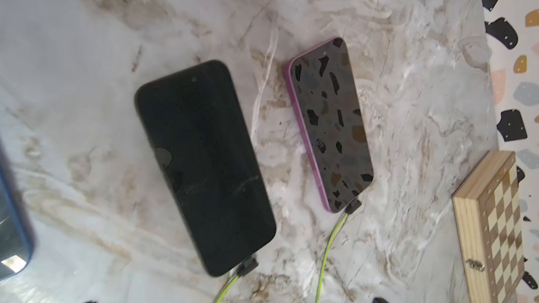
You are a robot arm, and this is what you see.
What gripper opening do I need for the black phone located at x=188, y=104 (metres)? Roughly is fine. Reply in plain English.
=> Width-wise, the black phone located at x=188, y=104 comes in at 0.07 m.
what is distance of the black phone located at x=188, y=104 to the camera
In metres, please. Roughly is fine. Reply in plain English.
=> The black phone located at x=188, y=104 appears at a camera distance of 0.18 m.
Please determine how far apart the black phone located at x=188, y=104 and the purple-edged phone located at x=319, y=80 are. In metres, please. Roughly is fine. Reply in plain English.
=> The estimated distance from the purple-edged phone located at x=319, y=80 to the black phone located at x=188, y=104 is 0.12 m.
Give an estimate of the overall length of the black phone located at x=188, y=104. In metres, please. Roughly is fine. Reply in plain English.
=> The longest measurement of the black phone located at x=188, y=104 is around 0.15 m.
